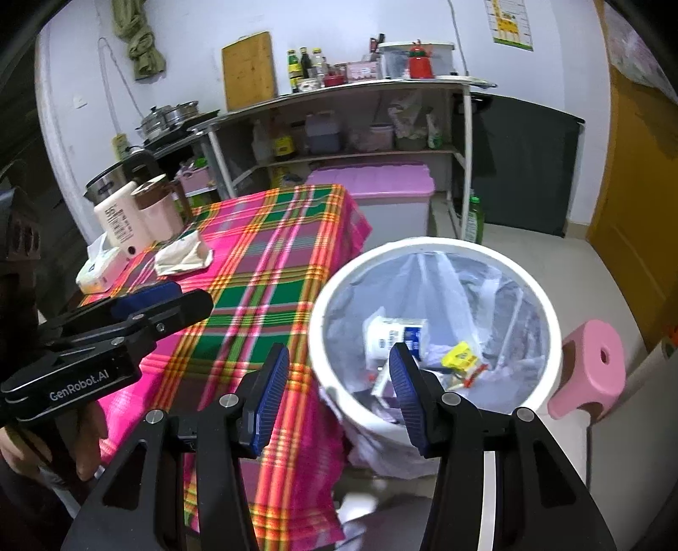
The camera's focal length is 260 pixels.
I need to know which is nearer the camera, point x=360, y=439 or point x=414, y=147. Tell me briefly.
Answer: Point x=360, y=439.
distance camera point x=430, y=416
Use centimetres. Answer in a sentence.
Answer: It's roughly 7.1 centimeters from the lens.
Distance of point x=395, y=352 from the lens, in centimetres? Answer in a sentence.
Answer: The camera is 11.2 centimeters from point x=395, y=352.
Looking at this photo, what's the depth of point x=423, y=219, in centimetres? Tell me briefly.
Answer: Approximately 92.6 centimeters.
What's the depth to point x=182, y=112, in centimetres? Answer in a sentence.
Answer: The camera is 91.9 centimeters from point x=182, y=112.
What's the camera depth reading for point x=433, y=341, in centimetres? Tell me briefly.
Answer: Approximately 34.8 centimeters.
